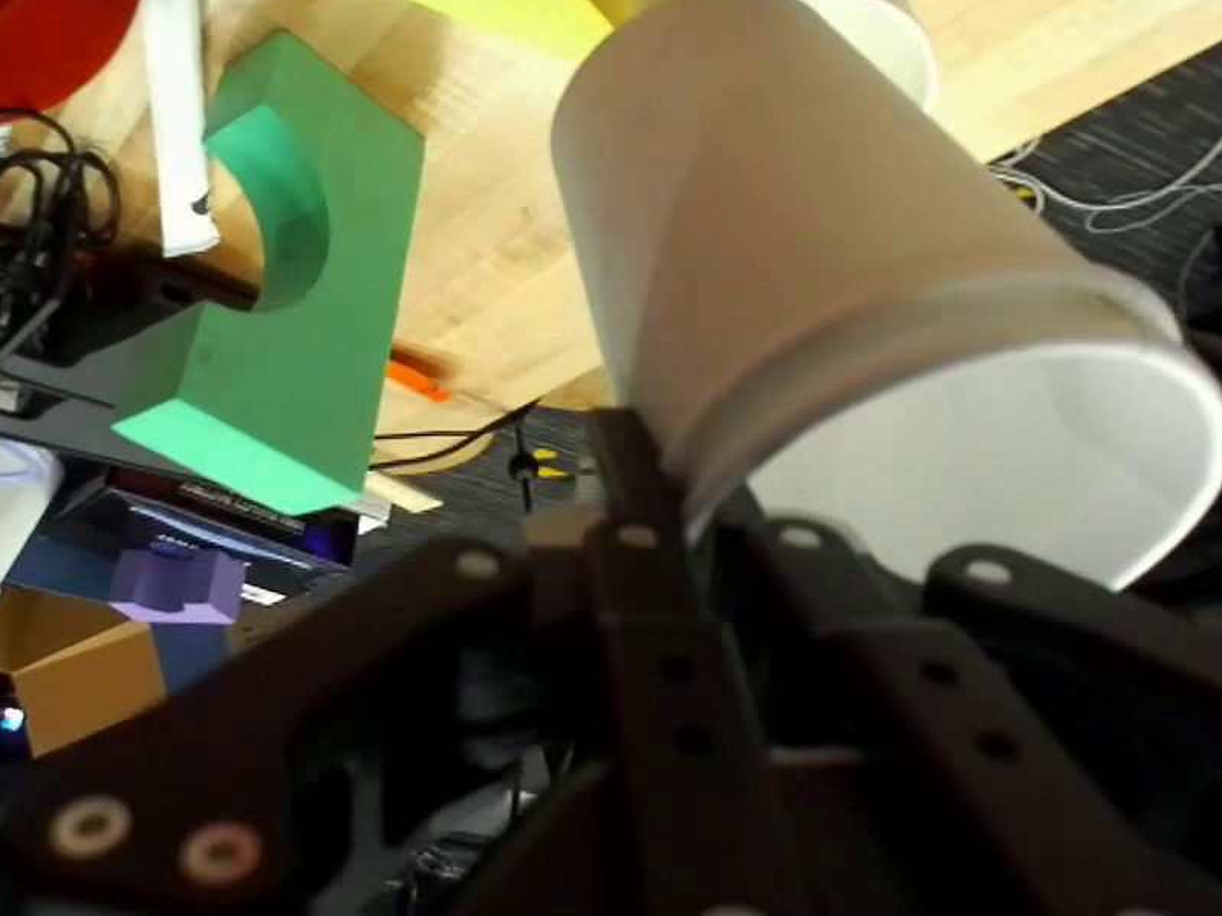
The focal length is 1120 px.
Query: Please, the length of the white paper cup @ <877, 355> (centimeters)? Tell me briefly.
Result: Roughly 12.0 centimeters.
Query: how far away is the white paper cup @ <877, 355> from the camera in this shot
I need it in centimeters. Tell me briefly.
Result: 12.8 centimeters from the camera.
